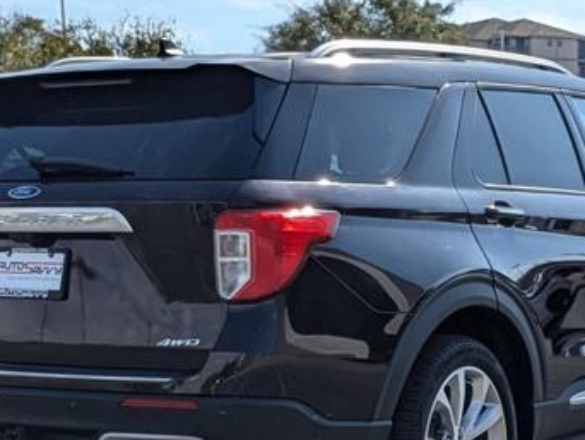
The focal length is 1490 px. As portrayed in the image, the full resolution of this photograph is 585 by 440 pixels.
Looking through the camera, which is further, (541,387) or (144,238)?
(541,387)

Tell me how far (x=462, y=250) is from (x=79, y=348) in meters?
1.43

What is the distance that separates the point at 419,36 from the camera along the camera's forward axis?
151 ft

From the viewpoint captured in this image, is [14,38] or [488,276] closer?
[488,276]

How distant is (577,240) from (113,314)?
2.15 metres

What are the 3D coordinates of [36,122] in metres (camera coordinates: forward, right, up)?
(5.47, -0.93, 0.35)

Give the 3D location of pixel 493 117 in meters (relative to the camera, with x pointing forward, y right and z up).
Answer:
(6.03, 0.81, 0.41)

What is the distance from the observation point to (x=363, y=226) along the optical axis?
5.05 metres

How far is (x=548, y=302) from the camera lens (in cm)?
592

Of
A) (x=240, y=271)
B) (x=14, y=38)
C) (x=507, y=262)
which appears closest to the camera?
(x=240, y=271)

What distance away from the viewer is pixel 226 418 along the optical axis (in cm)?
475

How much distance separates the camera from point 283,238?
479cm

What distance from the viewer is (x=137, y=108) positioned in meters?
5.24

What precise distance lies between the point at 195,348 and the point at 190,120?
82cm

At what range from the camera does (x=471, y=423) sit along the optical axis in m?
5.56

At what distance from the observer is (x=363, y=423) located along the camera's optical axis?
492 cm

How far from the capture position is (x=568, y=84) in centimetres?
665

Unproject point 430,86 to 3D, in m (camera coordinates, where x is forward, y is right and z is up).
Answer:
(5.72, 0.53, 0.51)

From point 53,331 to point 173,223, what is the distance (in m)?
0.59

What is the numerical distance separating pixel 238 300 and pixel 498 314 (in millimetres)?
1276

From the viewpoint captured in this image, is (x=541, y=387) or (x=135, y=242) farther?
(x=541, y=387)

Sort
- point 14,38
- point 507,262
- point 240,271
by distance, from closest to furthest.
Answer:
point 240,271
point 507,262
point 14,38

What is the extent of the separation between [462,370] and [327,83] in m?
1.15
